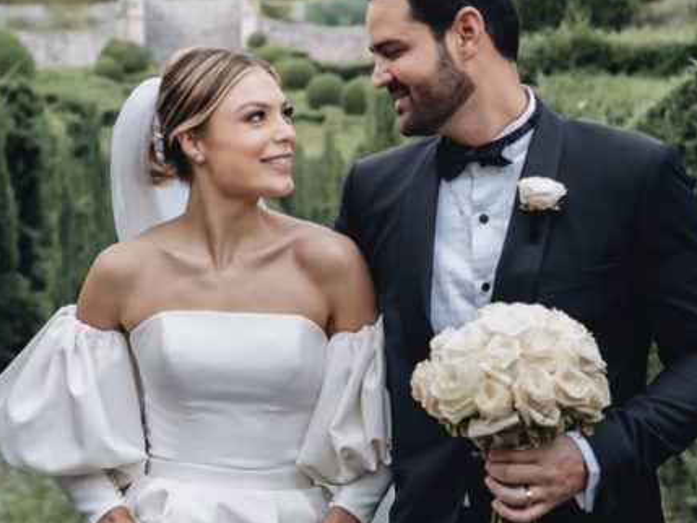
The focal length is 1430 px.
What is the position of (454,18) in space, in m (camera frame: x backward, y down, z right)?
(-2.60, -0.44, 0.19)

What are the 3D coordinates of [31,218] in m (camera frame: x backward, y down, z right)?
(-11.70, -0.35, -2.61)

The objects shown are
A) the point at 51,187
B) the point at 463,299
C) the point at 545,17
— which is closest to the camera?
the point at 463,299

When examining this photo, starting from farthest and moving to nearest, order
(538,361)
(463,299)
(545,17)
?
(545,17) → (463,299) → (538,361)

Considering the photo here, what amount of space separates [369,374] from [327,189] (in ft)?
53.3

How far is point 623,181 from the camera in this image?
2577 mm

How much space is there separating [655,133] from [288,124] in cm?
431

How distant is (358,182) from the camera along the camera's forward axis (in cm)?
294

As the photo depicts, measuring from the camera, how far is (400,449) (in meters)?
2.71

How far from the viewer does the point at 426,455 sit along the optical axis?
2.64 m

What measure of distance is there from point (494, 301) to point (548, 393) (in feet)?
1.22

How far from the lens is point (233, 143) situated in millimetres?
2770

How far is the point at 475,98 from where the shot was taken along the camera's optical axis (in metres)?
2.66

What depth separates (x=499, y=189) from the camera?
105 inches

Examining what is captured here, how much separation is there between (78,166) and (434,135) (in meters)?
12.3

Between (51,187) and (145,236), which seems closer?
(145,236)

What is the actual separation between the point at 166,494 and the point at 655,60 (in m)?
10.5

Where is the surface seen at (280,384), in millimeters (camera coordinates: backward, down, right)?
(-2757, 236, -131)

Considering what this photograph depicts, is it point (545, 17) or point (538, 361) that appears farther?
point (545, 17)

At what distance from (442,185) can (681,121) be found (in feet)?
13.0

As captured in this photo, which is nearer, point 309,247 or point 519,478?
point 519,478

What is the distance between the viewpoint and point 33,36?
147 feet

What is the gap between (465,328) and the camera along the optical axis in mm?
2300
